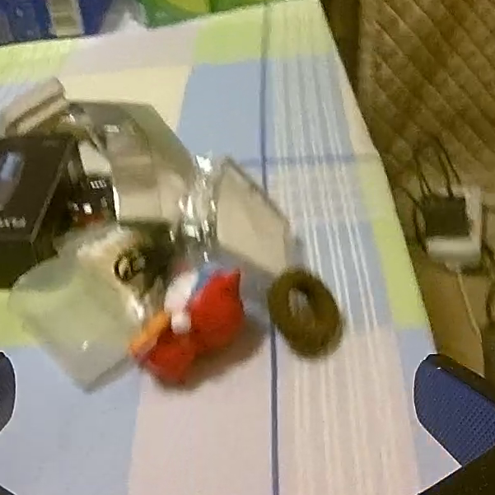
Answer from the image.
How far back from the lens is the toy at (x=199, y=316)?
32.3cm

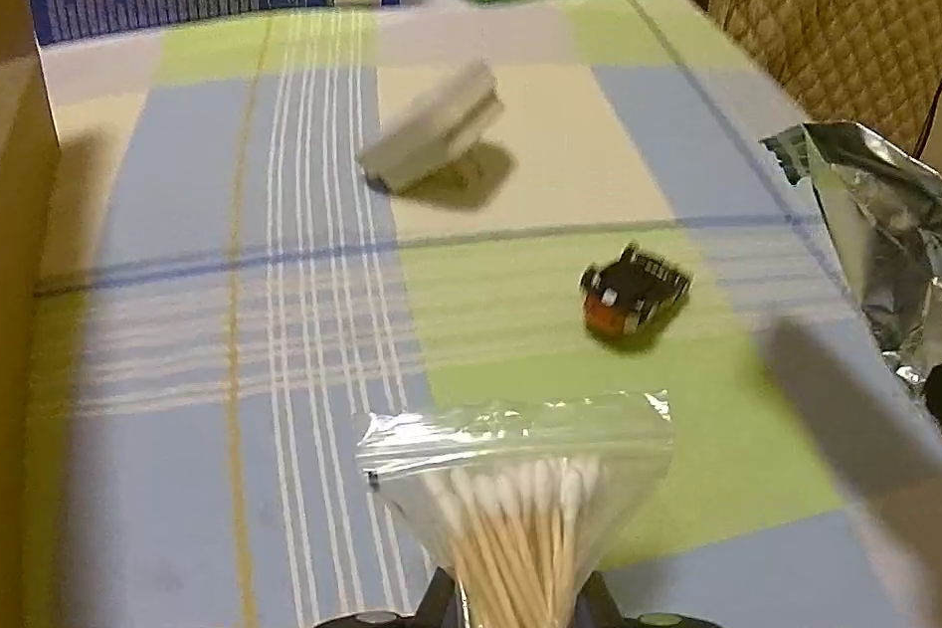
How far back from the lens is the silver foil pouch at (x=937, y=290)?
19.4cm

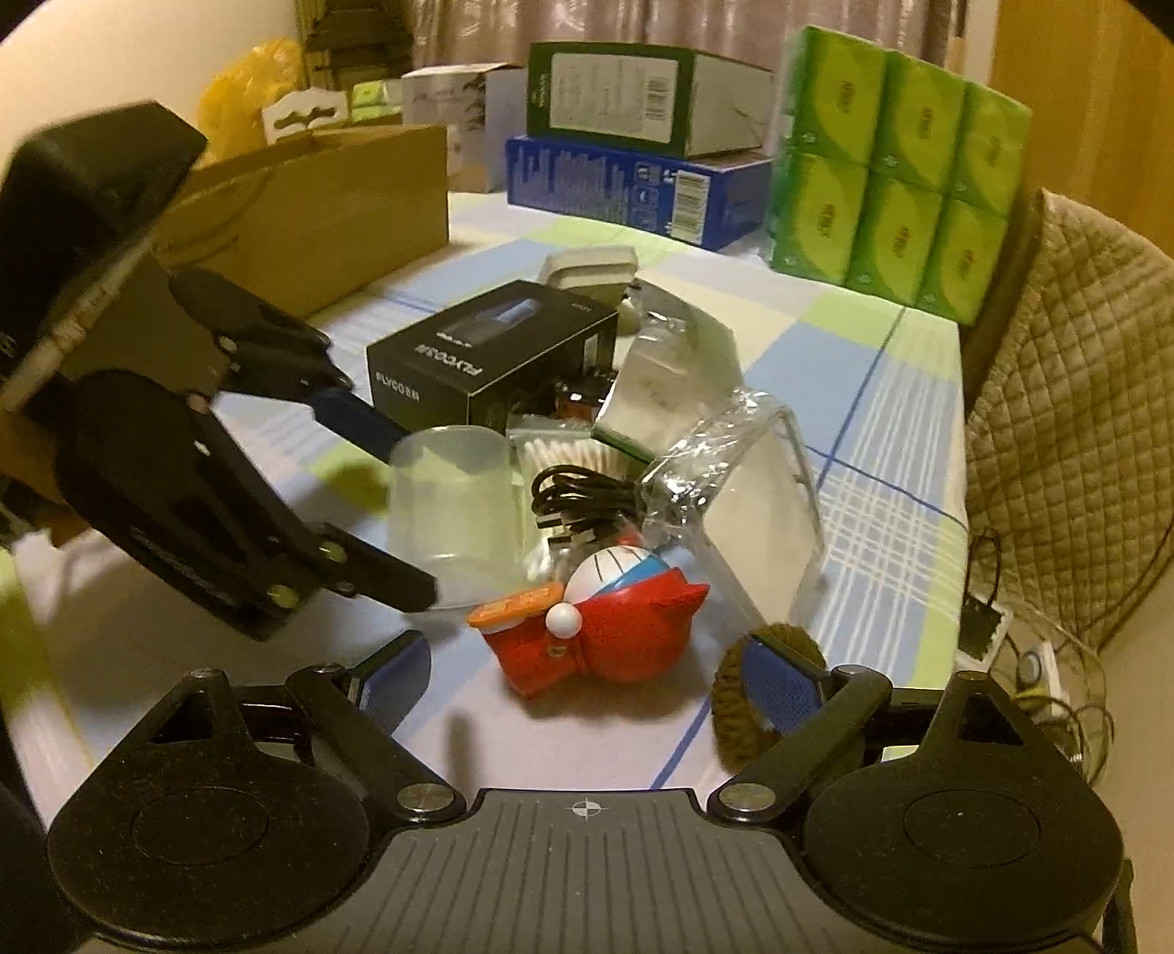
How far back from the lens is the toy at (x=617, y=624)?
15.8cm

